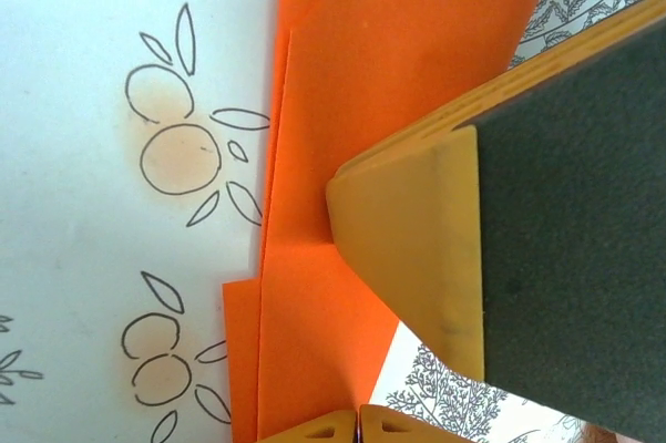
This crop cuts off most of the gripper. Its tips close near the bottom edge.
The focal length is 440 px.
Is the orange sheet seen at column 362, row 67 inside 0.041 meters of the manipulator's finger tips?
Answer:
No.
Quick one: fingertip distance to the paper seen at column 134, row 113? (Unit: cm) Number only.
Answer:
7.3
